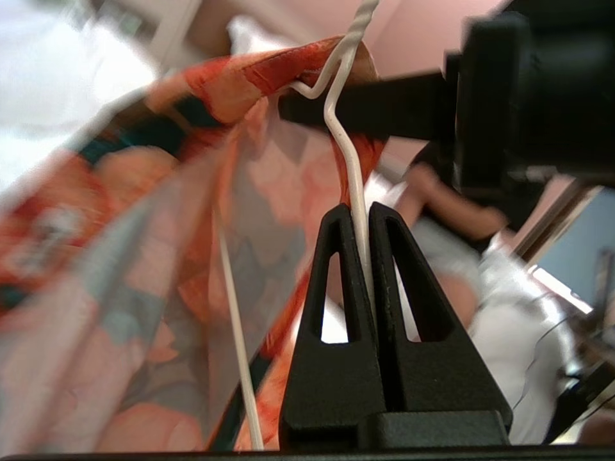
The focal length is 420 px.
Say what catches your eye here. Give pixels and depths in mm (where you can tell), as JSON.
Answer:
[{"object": "blurred person", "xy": [491, 282], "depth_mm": 1378}, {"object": "hanger", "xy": [349, 154]}]

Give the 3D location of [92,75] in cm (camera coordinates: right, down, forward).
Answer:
(-43.3, -31.4, 85.0)

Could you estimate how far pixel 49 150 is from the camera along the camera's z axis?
0.73m

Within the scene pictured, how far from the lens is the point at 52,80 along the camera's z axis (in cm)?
77.0

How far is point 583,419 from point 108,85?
1469 mm

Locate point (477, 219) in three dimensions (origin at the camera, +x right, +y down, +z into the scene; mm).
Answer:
(571, -35, 1361)

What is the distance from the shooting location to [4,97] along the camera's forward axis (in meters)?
0.70

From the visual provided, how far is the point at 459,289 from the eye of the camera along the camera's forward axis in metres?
1.23

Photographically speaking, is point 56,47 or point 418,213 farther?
point 418,213

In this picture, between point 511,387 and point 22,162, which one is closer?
point 22,162

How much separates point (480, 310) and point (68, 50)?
1237 millimetres

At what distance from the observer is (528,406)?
3.517 feet

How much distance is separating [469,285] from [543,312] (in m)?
0.28

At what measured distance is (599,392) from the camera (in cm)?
105.8

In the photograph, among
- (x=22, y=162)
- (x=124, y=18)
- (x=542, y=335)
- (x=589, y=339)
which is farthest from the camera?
(x=124, y=18)

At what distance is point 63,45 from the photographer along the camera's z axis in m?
0.80

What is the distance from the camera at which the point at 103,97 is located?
33.82 inches

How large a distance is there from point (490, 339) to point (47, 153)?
3.823 feet
